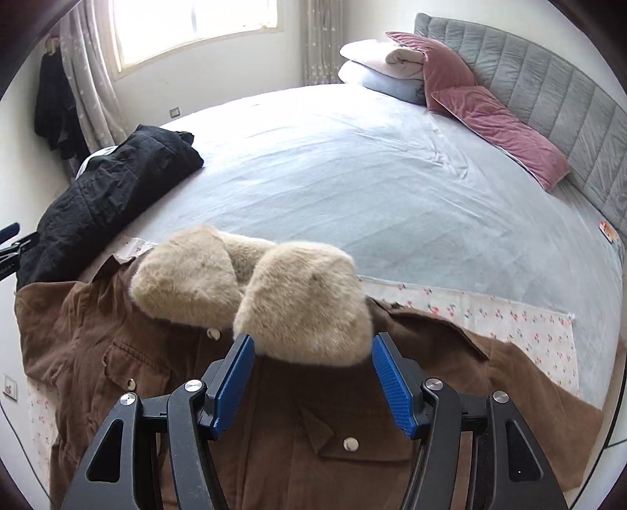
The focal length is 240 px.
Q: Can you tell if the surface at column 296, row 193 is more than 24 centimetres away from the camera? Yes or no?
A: Yes.
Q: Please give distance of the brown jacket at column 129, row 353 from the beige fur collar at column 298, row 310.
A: 24.4 centimetres.
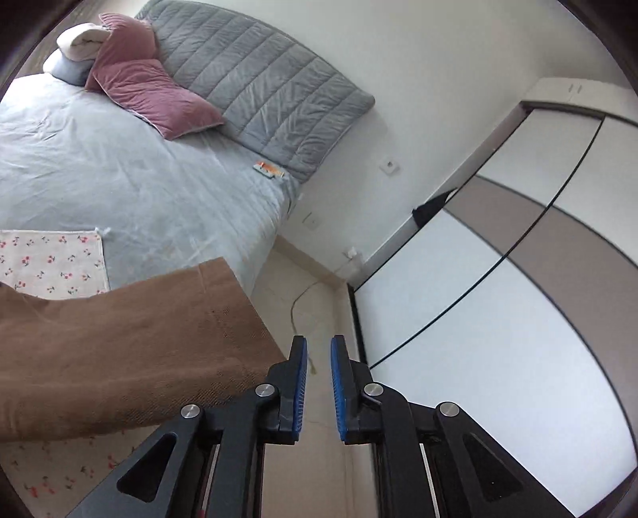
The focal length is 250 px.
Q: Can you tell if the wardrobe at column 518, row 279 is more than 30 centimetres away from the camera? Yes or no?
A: Yes.
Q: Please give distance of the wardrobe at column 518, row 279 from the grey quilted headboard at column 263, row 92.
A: 133.6 centimetres.
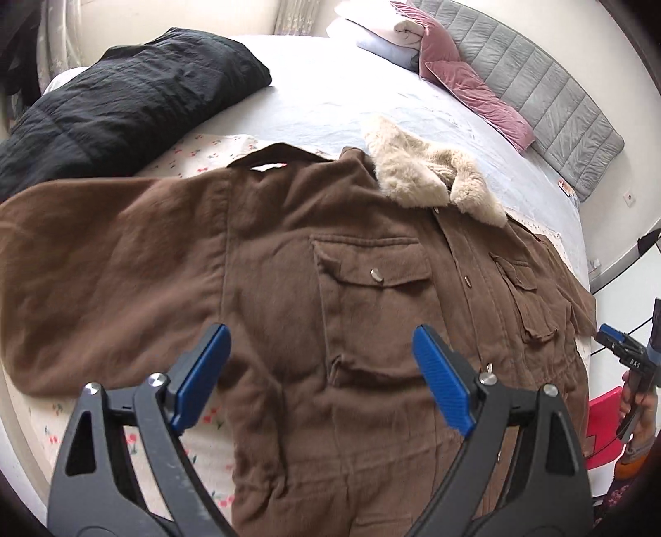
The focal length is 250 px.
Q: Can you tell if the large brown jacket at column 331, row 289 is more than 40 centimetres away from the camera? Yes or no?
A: No.
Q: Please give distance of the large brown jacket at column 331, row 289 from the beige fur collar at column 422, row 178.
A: 19.0 centimetres.
